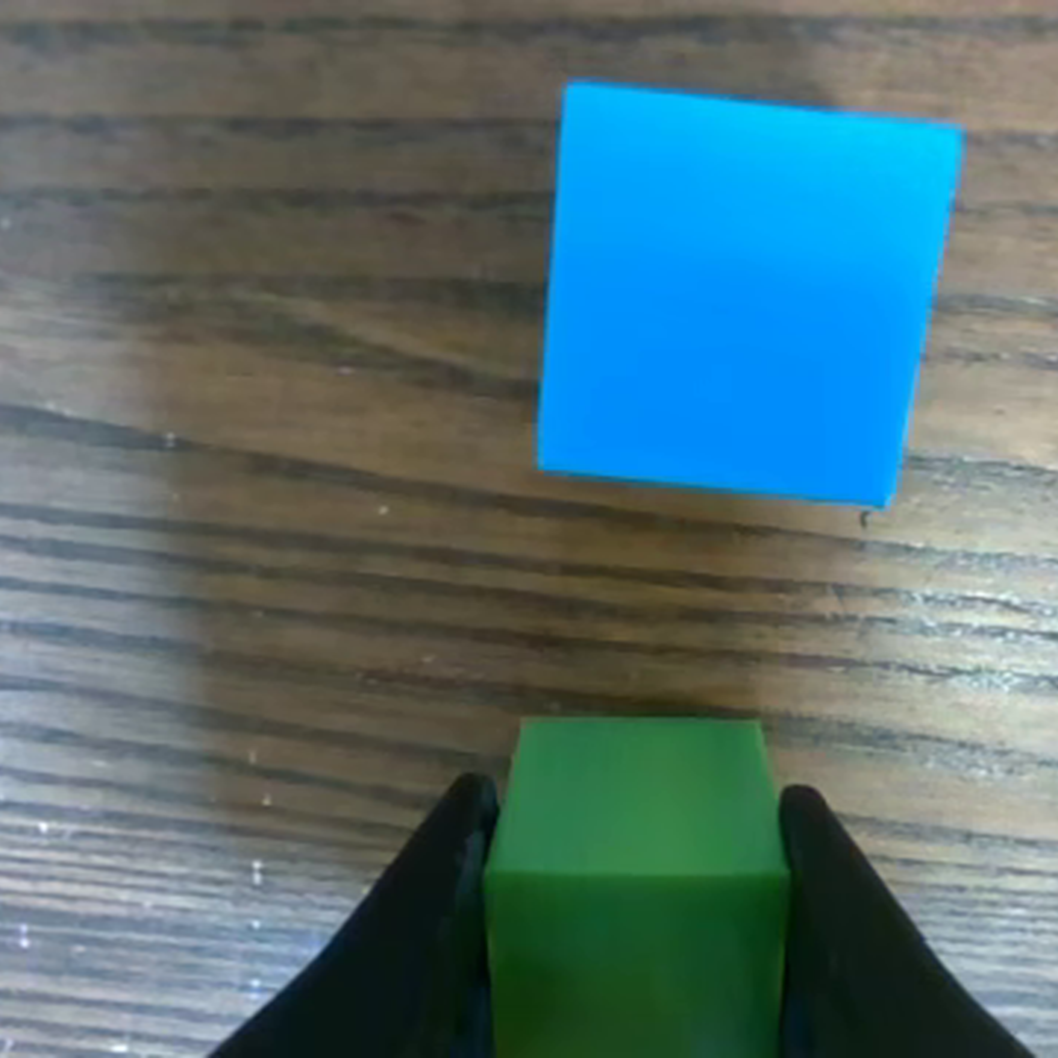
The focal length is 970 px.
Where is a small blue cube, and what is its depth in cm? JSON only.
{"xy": [750, 221], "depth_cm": 6.6}
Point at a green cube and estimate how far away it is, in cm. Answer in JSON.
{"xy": [633, 883], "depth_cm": 7.7}
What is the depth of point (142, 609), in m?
0.102
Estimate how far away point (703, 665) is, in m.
0.102
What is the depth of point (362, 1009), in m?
0.059
